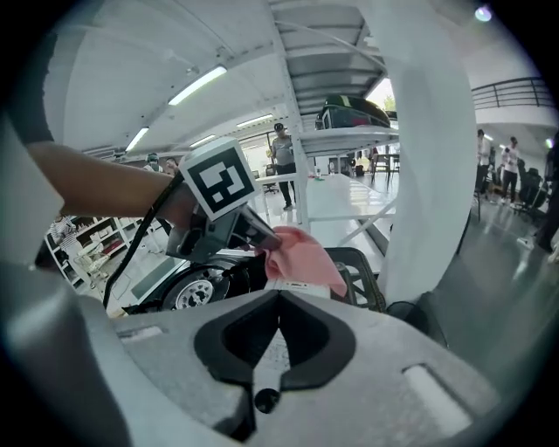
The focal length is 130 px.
Q1. From where this photo was taken, how far away is the round burner located at (193, 294)?
A1. 18.1 centimetres

Q2. In terms of distance from the camera, does point (272, 223) exceed point (355, 215)? Return a boolean.
A2. true

Q3. If I drew a straight line from point (175, 147) to the round burner located at (193, 294), how long would it be?
A3. 601.5 centimetres

Q4. Tell me the distance from the viewpoint to point (175, 147).
A4. 373.2 centimetres

